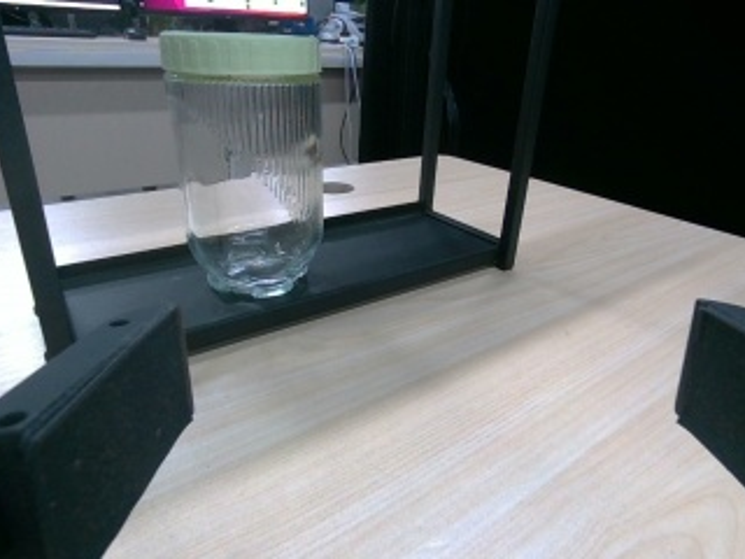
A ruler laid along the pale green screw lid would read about 72 mm.
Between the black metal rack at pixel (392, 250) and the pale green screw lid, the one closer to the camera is the pale green screw lid.
